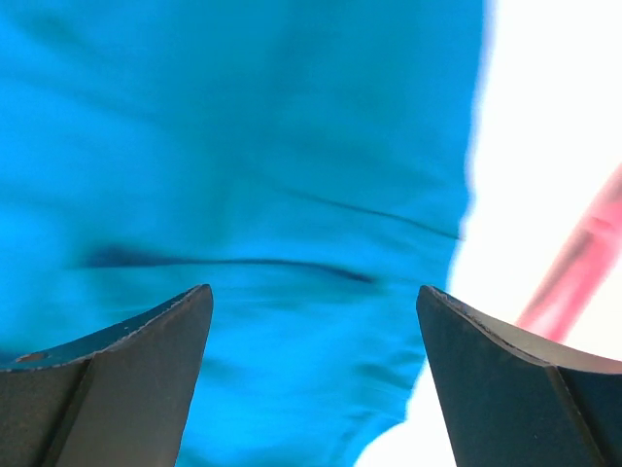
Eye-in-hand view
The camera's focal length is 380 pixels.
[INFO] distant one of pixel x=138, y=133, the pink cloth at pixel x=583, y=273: pink cloth at pixel x=583, y=273
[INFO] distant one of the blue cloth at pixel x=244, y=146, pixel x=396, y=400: pixel x=396, y=400
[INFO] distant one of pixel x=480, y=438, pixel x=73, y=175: pixel x=73, y=175
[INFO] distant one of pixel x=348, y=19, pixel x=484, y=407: pixel x=348, y=19
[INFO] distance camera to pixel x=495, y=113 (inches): 7.6
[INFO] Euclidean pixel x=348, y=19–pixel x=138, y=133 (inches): 3.9
